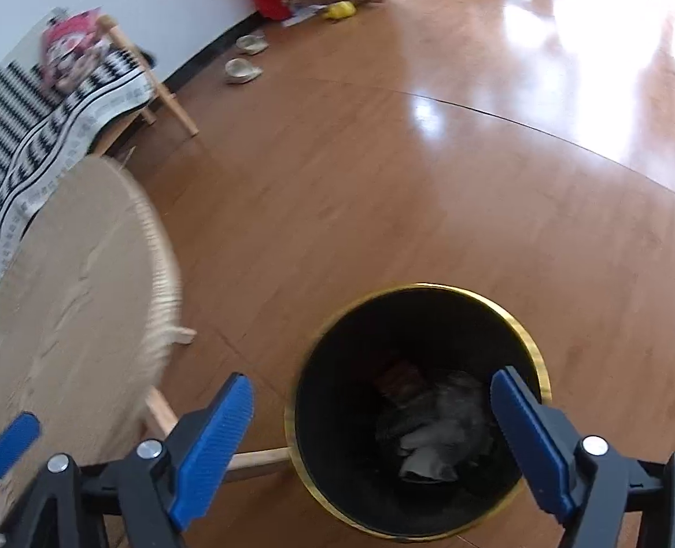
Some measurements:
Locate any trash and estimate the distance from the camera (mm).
(430,432), 445 millimetres
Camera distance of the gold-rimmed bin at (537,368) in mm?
262 millimetres
